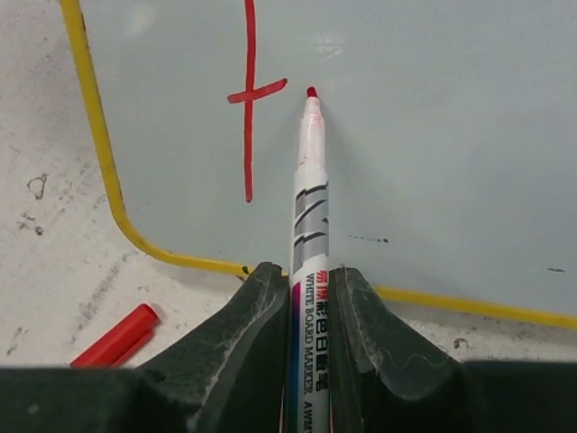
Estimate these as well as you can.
What's the camera's distance to the surface at (274,82)?
[A] 8.8 centimetres
[B] 17.2 centimetres
[C] 4.5 centimetres
[D] 2.3 centimetres
B
Which object has the greater depth, the surface at (94,278) or the surface at (568,138)?
[A] the surface at (568,138)
[B] the surface at (94,278)
B
The surface at (381,223) — depth?
[A] 34.7 centimetres
[B] 19.8 centimetres
B
Would you say the surface at (498,8) sits under 26 centimetres away from the camera?
[A] No
[B] Yes
B
Depth order question: does the surface at (268,39) come after the surface at (86,360) going away from the camera?
[A] No
[B] Yes
A
Can you measure the surface at (381,223) to the surface at (86,360)?
[A] 14.6 centimetres
[B] 6.9 centimetres
A
